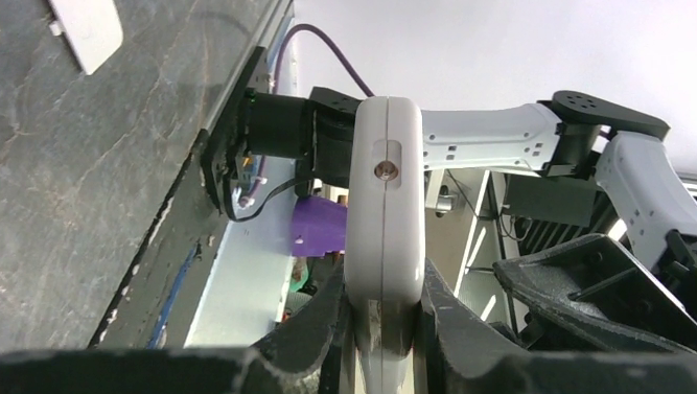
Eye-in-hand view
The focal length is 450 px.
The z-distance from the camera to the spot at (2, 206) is 18 centimetres.
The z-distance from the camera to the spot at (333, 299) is 10 centimetres.
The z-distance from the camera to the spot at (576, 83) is 72 centimetres.
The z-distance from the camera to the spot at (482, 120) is 47 centimetres.
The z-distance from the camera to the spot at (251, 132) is 45 centimetres.
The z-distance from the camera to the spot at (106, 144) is 24 centimetres.
